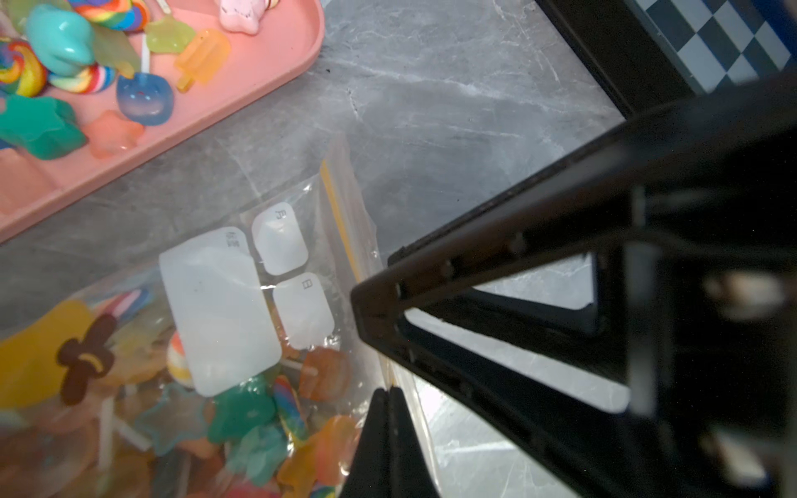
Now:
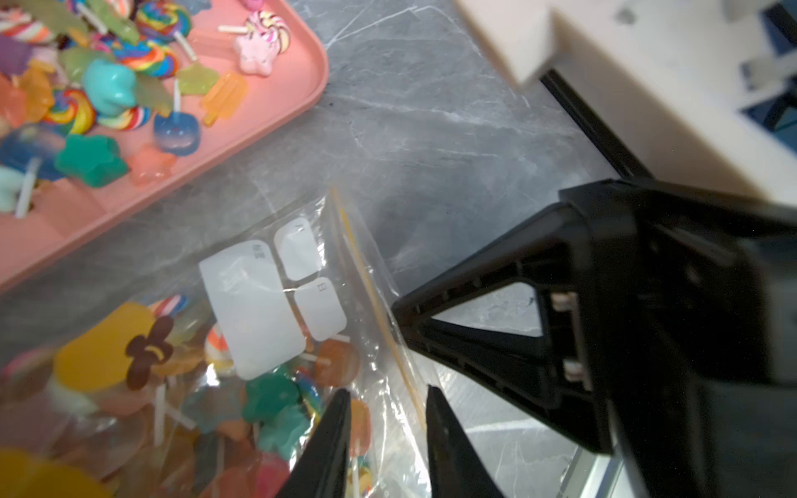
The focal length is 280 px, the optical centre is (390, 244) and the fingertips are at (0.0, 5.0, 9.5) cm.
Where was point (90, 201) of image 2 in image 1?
[39, 175]
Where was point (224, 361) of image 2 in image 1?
[185, 370]
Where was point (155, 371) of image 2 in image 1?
[98, 382]
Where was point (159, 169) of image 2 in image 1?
[122, 140]
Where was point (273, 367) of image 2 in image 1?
[241, 380]
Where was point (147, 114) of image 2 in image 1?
[110, 75]
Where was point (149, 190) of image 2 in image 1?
[107, 164]
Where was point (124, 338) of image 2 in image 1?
[53, 345]
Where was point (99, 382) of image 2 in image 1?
[28, 395]
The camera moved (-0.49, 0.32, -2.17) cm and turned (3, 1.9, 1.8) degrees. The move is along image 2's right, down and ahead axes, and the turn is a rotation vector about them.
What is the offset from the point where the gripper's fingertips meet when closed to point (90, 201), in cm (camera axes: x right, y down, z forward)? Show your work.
Match in image 1: (39, 175)
Lens distortion: small
With the camera's turn undone = (39, 175) rotated by (-3, -1.9, -1.8) degrees = (16, 199)
Parallax in x = 16 − 90 = -74 px
Pixels from centre = 16 − 390 = -374 px
Depth = (focal length × move right − pixels from centre × move ahead) / parallax = (280 × (-0.49) − (-374) × (-2.17)) / (-74) = (-137.2 − 811.58) / (-74) = -948.78 / (-74) = 12.8 cm
Right of the camera = (x − centre x) × depth / focal length = (90 − 390) × 12.8 / 280 = -13.7 cm
Down from the camera = (y − centre y) × depth / focal length = (201 − 244) × 12.8 / 280 = -2.0 cm
Offset = (right, down, depth) − fingertips = (-13.7, -2.0, 12.8) − (0.0, 5.0, 9.5) = (-13.7, -7.0, 3.3) cm
Is that point where the fingertips would close? no
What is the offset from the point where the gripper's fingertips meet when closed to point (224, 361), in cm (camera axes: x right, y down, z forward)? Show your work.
Match in image 1: (185, 370)
Lens distortion: small
With the camera's turn undone = (185, 370) rotated by (-3, -1.9, -1.8) degrees = (169, 399)
Parallax in x = 169 − 224 = -55 px
Pixels from centre = 169 − 390 = -221 px
Depth = (focal length × move right − pixels from centre × move ahead) / parallax = (280 × (-0.49) − (-221) × (-2.17)) / (-55) = (-137.2 − 479.57) / (-55) = -616.77 / (-55) = 11.2 cm
Right of the camera ≈ -6.6 cm
Down from the camera ≈ 4.4 cm
Offset = (right, down, depth) − fingertips = (-6.6, 4.4, 11.2) − (0.0, 5.0, 9.5) = (-6.6, -0.6, 1.7) cm
Is that point where the fingertips would close? no
